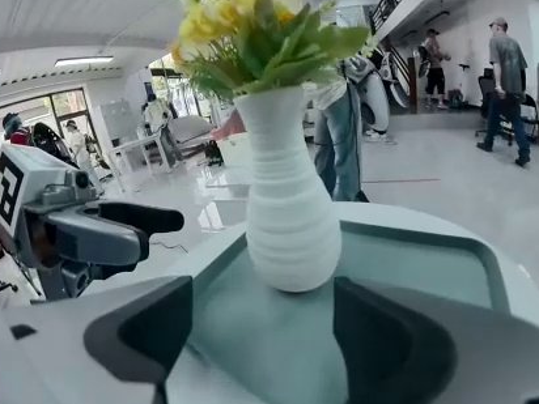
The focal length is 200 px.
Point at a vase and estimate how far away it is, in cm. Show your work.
Pixel: (295, 237)
Edges: (249, 198), (322, 184)
Size in pixels = sqrt((322 - 249)**2 + (198 - 184)**2) = 74 px
Actual size ~ 7.0 cm
Distance from the camera = focal length * actual size / size in pixels = 200 * 7.0 / 74 = 18.9 cm
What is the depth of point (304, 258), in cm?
17.6
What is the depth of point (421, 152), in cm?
211.8
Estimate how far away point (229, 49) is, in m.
0.14
